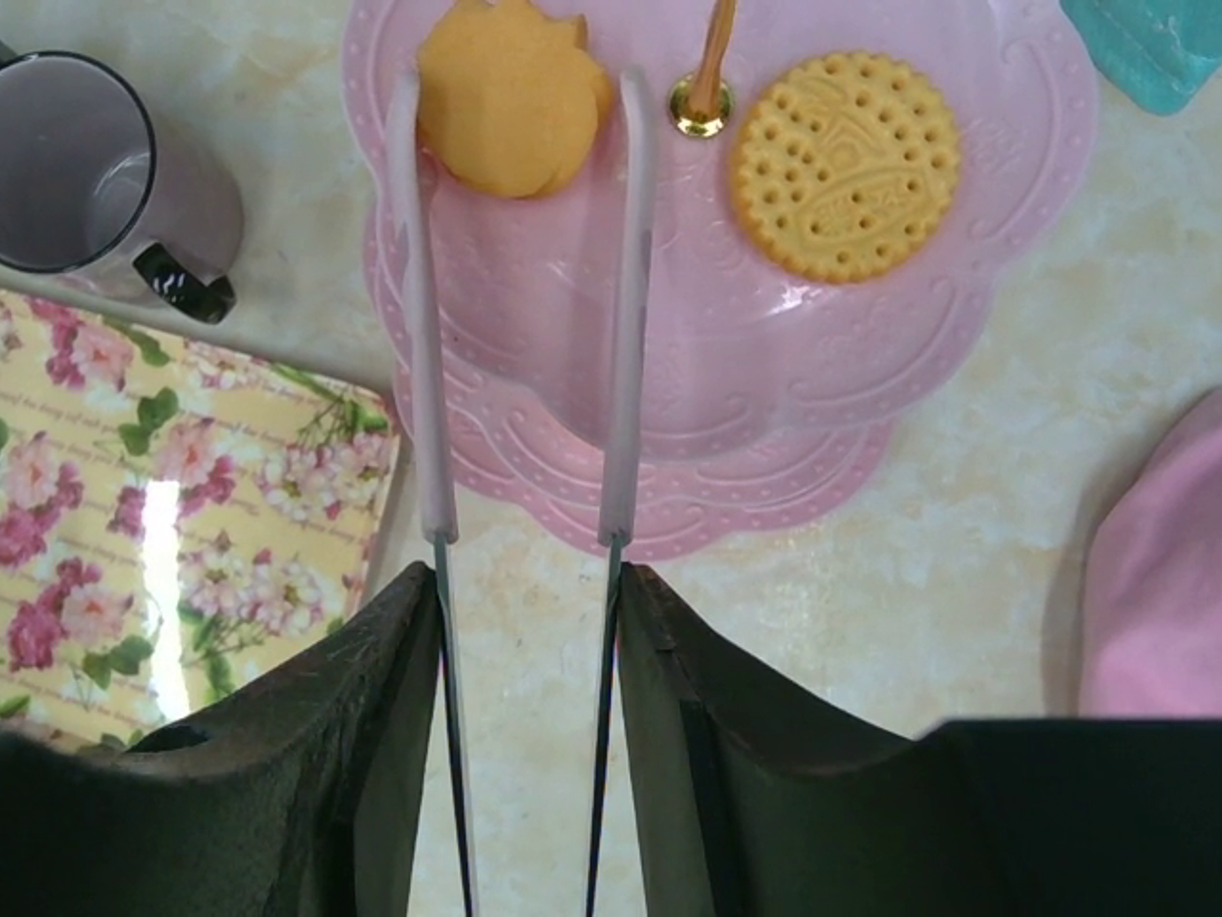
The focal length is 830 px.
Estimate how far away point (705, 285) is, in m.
0.183
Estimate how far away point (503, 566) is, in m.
0.391
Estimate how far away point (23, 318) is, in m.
0.412
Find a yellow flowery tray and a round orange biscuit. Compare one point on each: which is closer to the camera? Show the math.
Yellow flowery tray: at (84, 488), depth ≈ 40.4 cm
Round orange biscuit: at (842, 163), depth ≈ 17.0 cm
Comparison: 17.0 < 40.4
Answer: round orange biscuit
